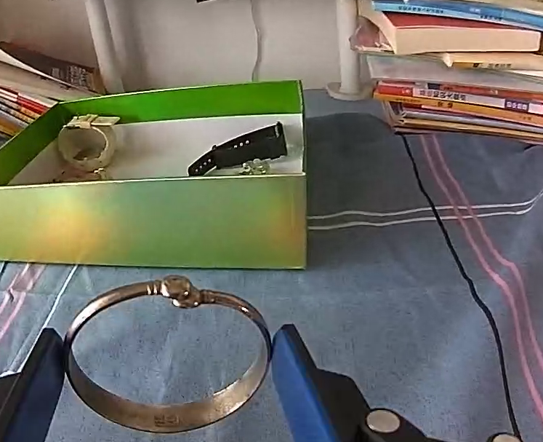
Q: distance from pixel column 342, row 75 to pixel column 121, row 371 (inches)? Just the number.
A: 19.6
Q: What's the distance from my viewpoint to pixel column 39, row 388 (inches)? Just the number.
A: 3.4
Q: What distance separates pixel column 39, row 388 from pixel column 283, row 248 (inches)? Just the number.
A: 8.6
Q: Give an estimate of the distance between pixel column 485, row 353 and pixel column 303, row 44. (Unit: inches) Just the number.
A: 20.9
Q: Give me the range from the camera to pixel column 342, row 75. (Unit: inches) Just the number.
A: 23.5
